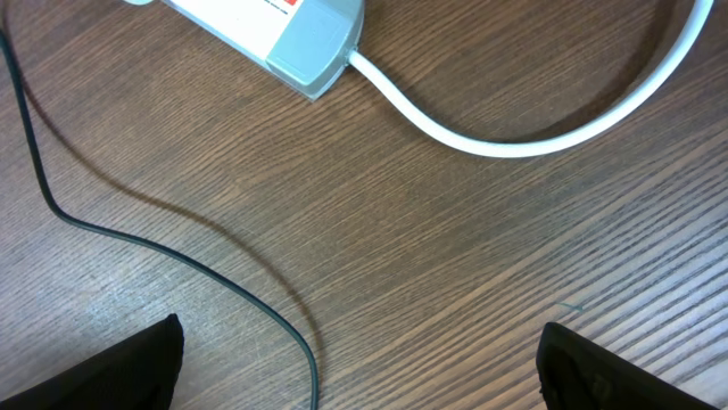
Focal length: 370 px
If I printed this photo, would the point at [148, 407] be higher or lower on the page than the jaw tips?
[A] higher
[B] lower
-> B
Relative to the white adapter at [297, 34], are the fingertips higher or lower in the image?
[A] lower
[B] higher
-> A
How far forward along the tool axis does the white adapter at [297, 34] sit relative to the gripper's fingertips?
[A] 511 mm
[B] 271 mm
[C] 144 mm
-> C
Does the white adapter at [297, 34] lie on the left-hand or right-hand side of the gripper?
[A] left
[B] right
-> A
